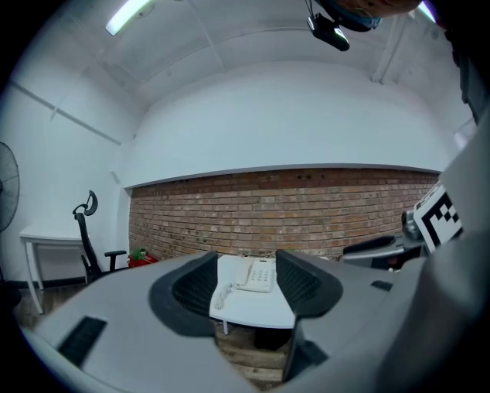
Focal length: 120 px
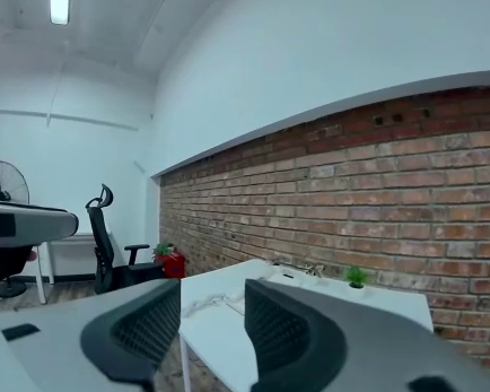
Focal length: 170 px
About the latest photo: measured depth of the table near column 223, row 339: 12.5 inches
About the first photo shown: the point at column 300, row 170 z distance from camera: 33.9 inches
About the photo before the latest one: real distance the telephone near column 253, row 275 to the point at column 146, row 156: 68.0 inches
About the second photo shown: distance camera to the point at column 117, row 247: 66.6 inches
